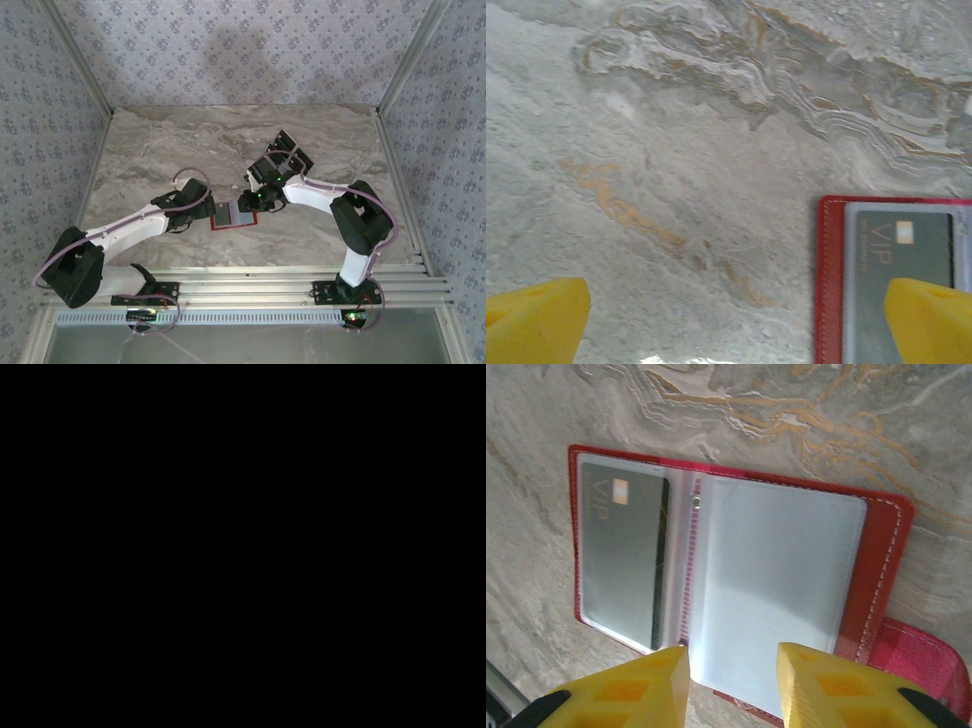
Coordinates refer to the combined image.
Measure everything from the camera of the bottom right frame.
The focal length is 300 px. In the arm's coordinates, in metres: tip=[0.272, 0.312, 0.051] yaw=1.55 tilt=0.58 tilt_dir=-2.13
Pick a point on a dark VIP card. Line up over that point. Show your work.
Dark VIP card: pixel (622, 561)
Where the gripper would land: (770, 623)
Error right in the picture ~ -0.077 m
Error up in the picture ~ 0.019 m
Picture right, in the arm's axes = (cos(yaw), sin(yaw)) = (cos(1.55), sin(1.55)) = (0.021, 1.000)
Picture up, in the arm's axes = (-sin(yaw), cos(yaw)) = (-1.000, 0.021)
Move = error right * picture right + error up * picture up = -0.077 * (0.021, 1.000) + 0.019 * (-1.000, 0.021) = (-0.021, -0.077) m
New position = tip + move = (0.272, 0.312) + (-0.021, -0.077) = (0.251, 0.235) m
Length of the move = sqrt((-0.021)**2 + (-0.077)**2) = 0.080 m
Lined up before moving (within 0.02 m)? 0.080 >= 0.02, so no
